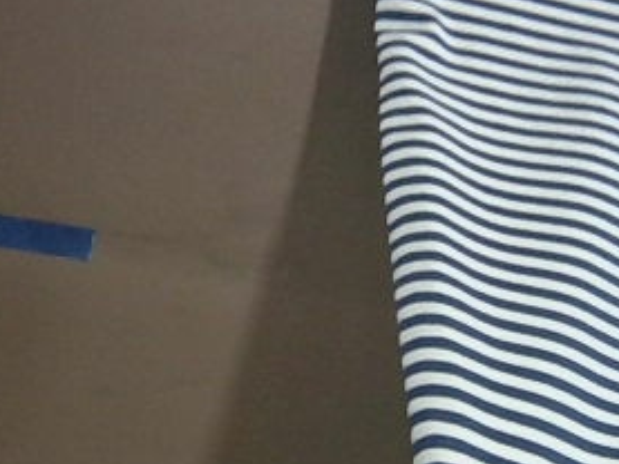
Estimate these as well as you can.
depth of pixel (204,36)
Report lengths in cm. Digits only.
34.7

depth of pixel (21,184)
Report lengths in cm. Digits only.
34.0

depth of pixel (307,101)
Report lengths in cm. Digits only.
33.9

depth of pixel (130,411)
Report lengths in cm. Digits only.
32.4

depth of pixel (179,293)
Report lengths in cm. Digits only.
33.0

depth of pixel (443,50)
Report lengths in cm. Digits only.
31.2

